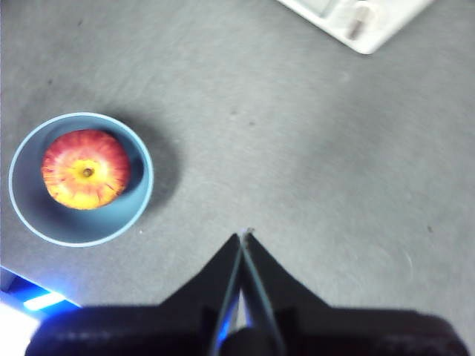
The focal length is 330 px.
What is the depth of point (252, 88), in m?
0.394
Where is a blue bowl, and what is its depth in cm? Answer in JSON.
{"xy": [64, 226], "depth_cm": 31.5}
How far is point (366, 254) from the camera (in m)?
0.393
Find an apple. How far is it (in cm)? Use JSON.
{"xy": [86, 165], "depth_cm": 29.6}
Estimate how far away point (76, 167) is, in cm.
29.3
